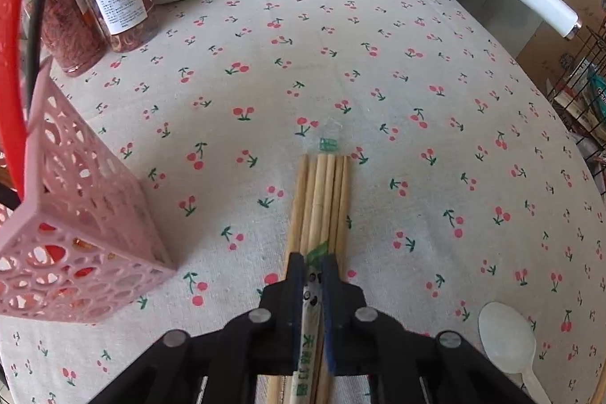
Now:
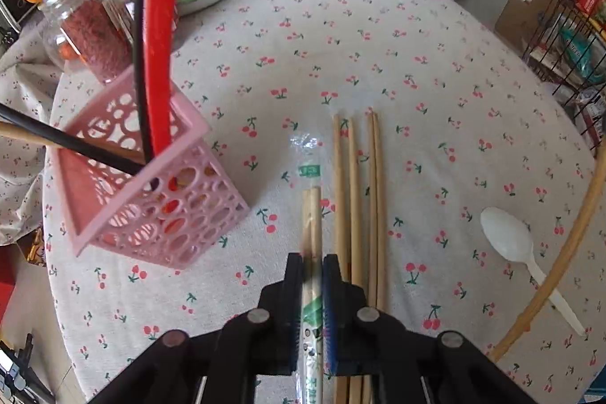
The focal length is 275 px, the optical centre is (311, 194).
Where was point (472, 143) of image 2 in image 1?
[486, 212]
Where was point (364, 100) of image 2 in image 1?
[353, 137]
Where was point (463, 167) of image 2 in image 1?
[470, 246]
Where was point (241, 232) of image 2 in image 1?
[163, 295]
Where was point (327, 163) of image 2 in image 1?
[285, 222]
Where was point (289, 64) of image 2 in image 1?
[265, 75]
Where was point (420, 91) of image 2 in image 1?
[431, 132]
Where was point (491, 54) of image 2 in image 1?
[520, 94]
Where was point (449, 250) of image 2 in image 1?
hidden
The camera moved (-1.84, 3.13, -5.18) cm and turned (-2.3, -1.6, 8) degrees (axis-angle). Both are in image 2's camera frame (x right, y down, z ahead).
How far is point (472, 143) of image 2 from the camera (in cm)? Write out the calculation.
Match in image 1: (486, 212)
Lens distortion: too large to triangulate
Depth ≈ 19.3 cm
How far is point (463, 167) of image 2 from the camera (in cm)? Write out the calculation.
Match in image 1: (470, 246)
Lens distortion: too large to triangulate
Depth ≈ 18.6 cm
